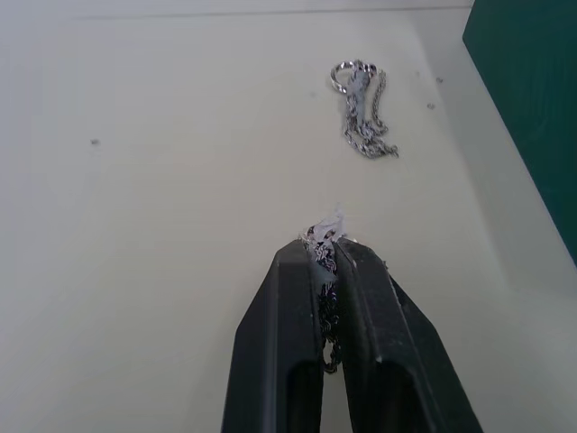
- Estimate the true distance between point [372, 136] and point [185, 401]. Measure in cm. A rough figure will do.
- About 12 centimeters apart.
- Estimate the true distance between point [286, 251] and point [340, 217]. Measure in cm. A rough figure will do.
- About 5 centimeters apart.
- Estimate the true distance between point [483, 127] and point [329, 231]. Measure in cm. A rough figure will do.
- About 10 centimeters apart.
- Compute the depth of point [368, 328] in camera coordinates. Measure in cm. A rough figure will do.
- I'd say 6 centimeters.
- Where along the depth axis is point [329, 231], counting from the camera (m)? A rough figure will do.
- Estimated at 0.11 meters.
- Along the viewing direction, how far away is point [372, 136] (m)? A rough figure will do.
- It's 0.15 meters away.
